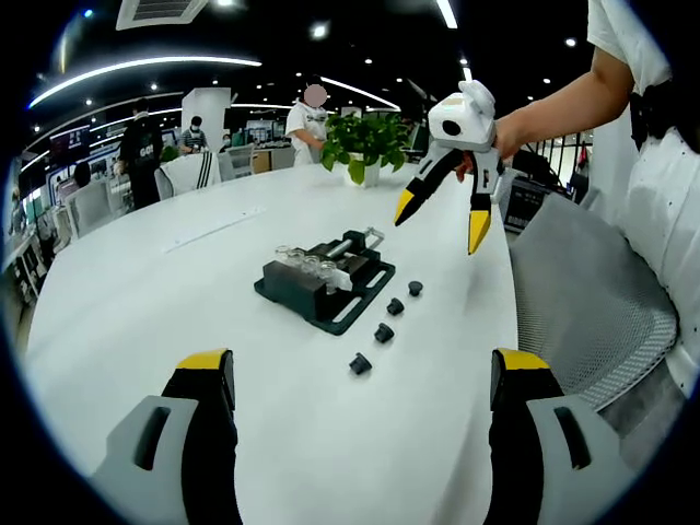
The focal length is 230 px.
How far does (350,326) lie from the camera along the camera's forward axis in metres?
0.23

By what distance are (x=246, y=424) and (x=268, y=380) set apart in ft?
0.16

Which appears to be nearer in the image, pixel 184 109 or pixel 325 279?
pixel 325 279

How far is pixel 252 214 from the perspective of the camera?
0.54m

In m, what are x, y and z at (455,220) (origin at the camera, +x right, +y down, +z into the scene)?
(0.255, -0.092, 0.568)

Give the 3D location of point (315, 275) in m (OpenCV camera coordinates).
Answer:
(-0.044, 0.021, 0.237)

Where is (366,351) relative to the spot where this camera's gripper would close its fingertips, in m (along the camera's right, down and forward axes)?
(0.005, 0.033, 0.090)

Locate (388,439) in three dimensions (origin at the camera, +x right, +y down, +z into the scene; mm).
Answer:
(22, 133, 127)

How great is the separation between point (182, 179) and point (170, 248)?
70.2cm

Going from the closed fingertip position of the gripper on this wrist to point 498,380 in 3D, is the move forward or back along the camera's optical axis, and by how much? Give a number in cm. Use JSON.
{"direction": "back", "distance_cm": 4.0}

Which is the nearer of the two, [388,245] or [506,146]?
[506,146]

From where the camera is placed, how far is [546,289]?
0.25 m

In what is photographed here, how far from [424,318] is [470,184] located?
118.9 centimetres

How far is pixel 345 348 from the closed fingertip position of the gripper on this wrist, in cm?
9.8

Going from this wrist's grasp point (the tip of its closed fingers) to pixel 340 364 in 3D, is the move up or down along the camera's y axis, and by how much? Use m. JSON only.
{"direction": "down", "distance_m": 0.039}

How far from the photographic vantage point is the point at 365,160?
0.76 meters

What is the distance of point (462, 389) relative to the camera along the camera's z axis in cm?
16.3

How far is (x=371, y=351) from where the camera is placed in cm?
20.5

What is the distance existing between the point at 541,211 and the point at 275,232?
55.5 cm

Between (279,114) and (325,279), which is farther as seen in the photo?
(279,114)

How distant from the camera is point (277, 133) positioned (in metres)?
5.32

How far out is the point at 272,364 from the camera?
7.19 inches

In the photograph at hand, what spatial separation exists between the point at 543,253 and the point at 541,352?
197 mm

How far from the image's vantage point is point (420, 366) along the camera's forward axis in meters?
0.19

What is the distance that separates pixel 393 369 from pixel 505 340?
0.14 metres

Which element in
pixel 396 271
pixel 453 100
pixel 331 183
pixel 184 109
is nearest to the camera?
pixel 453 100

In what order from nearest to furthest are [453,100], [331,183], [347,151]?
1. [453,100]
2. [347,151]
3. [331,183]
